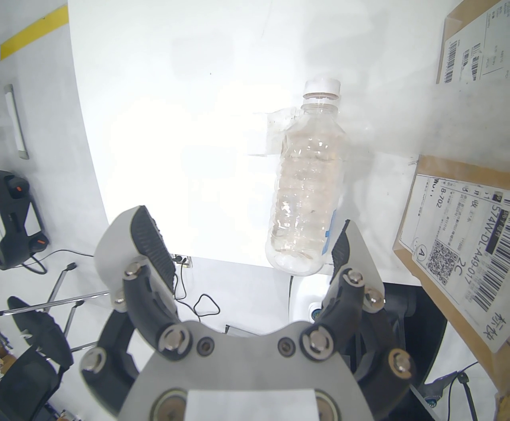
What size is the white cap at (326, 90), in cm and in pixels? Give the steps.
Physical span ≈ 2.8 cm
Edge pixels: (304, 89), (339, 91)
Span in pixels = √((339 − 304)² + (91 − 89)²) = 35 px
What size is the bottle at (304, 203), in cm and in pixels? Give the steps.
Physical span ≈ 18.1 cm
Edge pixels: (293, 274), (326, 78)
Span in pixels = √((326 − 293)² + (274 − 78)²) = 199 px
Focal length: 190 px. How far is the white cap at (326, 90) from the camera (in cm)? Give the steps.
Distance = focal length × physical span ÷ span in pixels = 190 × 2.8 ÷ 35 = 15.2 cm
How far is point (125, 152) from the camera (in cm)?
26.7
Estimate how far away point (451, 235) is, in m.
0.133
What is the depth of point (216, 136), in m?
0.228
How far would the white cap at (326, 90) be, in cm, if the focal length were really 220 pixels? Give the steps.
Distance = focal length × physical span ÷ span in pixels = 220 × 2.8 ÷ 35 = 17.6 cm
